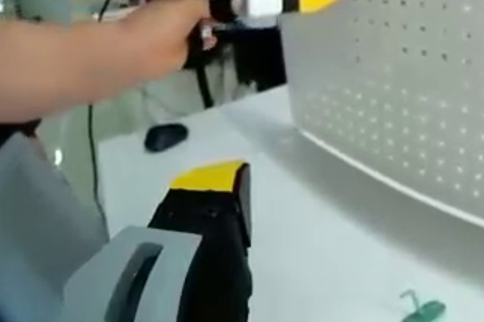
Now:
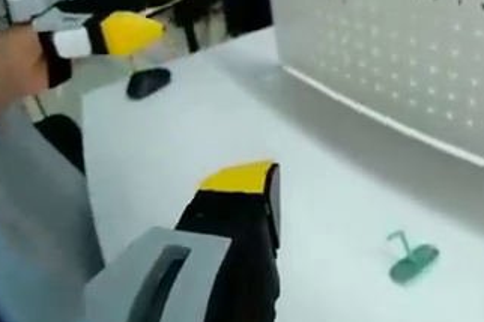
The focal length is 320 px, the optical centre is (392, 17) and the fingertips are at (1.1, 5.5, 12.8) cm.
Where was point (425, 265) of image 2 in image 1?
[433, 318]
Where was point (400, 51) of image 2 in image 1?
[411, 109]
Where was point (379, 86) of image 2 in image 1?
[392, 143]
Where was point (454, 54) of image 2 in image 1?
[463, 111]
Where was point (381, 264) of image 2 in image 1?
[391, 317]
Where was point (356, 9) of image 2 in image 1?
[369, 74]
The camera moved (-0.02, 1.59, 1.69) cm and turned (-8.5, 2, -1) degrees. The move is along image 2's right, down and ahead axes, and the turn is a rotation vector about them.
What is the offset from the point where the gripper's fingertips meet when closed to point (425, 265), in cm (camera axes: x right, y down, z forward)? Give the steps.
Match in image 1: (433, 318)
Lens distortion: too large to triangulate
Depth by eye ≈ 19.6 cm
Right of the camera ≈ 2.6 cm
Down from the camera ≈ 19.7 cm
Offset = (right, down, depth) − fingertips = (2.6, 19.7, 19.6) − (1.1, 5.5, 12.8) = (1.5, 14.2, 6.8) cm
Between the fingers? no
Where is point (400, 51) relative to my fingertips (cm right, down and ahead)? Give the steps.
Match in image 1: (411, 109)
Lens distortion: small
With the camera's turn undone = (411, 109) rotated by (8.5, -2, 1) degrees = (398, 59)
Disparity in y = 59 − 51 = 8 px, too small to triangulate
Depth by eye ≈ 35.0 cm
Right of the camera = (x − centre x) × depth / focal length = (400 − 392) × 35.0 / 320 = 0.9 cm
Down from the camera = (y − centre y) × depth / focal length = (51 − 17) × 35.0 / 320 = 3.7 cm
Offset = (right, down, depth) − fingertips = (0.9, 3.7, 35.0) − (1.1, 5.5, 12.8) = (-0.2, -1.8, 22.2) cm
Between the fingers? no
